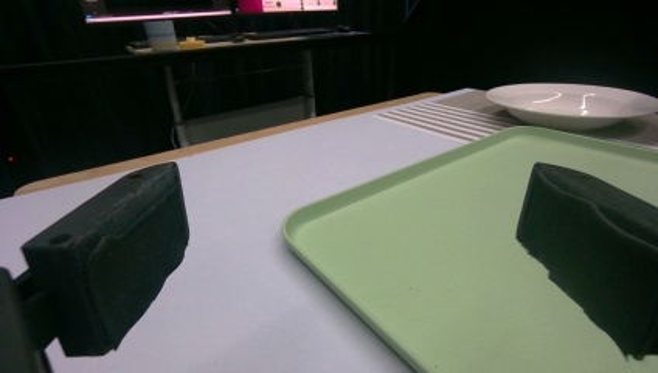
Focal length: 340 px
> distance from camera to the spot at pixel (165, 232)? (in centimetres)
about 8.0 centimetres
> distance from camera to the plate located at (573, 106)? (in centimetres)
about 53.1 centimetres
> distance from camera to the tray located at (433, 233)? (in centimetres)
about 26.3 centimetres
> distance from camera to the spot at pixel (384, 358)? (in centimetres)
about 17.3 centimetres
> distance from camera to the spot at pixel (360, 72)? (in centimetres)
about 200.9 centimetres
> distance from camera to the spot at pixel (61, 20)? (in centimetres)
about 135.3 centimetres
